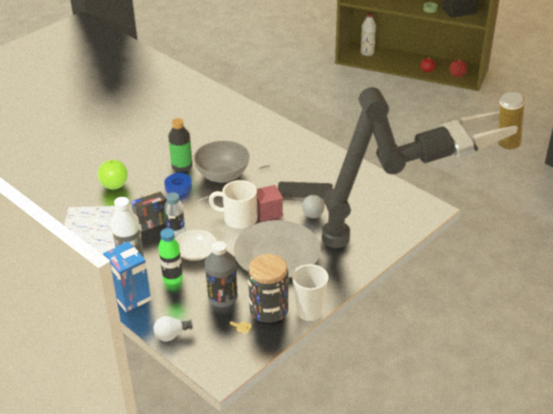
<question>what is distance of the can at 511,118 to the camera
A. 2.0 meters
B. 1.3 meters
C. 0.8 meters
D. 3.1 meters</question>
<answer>A. 2.0 meters</answer>
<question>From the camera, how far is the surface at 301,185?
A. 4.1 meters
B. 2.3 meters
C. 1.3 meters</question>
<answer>B. 2.3 meters</answer>
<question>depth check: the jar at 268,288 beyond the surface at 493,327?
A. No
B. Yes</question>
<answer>A. No</answer>
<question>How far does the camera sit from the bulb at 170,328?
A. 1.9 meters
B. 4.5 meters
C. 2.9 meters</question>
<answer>A. 1.9 meters</answer>
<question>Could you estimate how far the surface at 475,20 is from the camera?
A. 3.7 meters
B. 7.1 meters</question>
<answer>A. 3.7 meters</answer>
